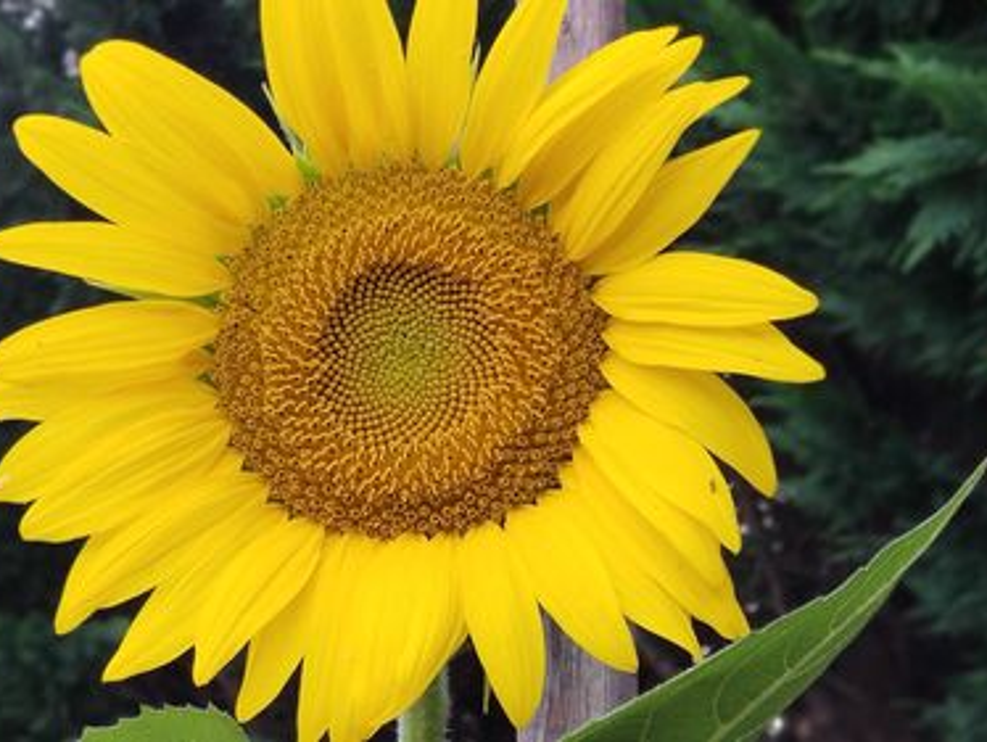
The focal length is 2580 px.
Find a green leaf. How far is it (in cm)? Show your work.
Pixel: (170, 727)
Edge pixels: (83, 735), (236, 724)
Size in the image = √((236 − 83)² + (735 − 724)²) = 153 px
Physical size ≈ 4.4 cm
Depth = focal length × physical size ÷ size in the image = 2580 × 4.4 ÷ 153 = 74.2 cm
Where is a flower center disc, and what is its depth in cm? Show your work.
Pixel: (407, 355)
Edge pixels: (217, 349), (600, 357)
Size in the image = √((600 − 217)² + (357 − 349)²) = 383 px
Physical size ≈ 11.7 cm
Depth = focal length × physical size ÷ size in the image = 2580 × 11.7 ÷ 383 = 78.8 cm
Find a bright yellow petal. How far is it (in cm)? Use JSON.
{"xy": [62, 392], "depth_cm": 75.9}
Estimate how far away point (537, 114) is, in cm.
73.8
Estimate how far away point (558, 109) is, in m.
0.732
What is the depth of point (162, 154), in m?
0.751
